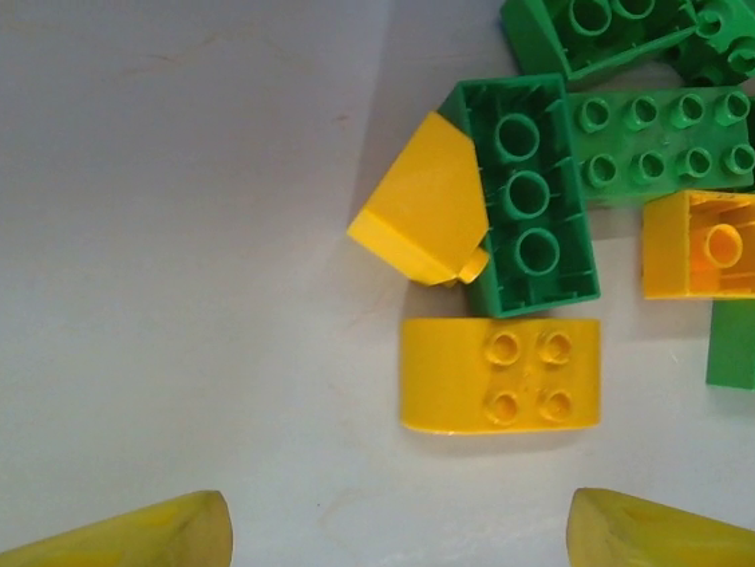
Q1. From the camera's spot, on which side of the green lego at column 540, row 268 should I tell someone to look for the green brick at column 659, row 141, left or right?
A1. right

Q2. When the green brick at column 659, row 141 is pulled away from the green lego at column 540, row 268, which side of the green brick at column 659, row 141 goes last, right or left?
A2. left

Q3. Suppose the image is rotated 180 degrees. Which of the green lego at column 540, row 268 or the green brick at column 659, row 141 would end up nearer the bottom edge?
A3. the green brick

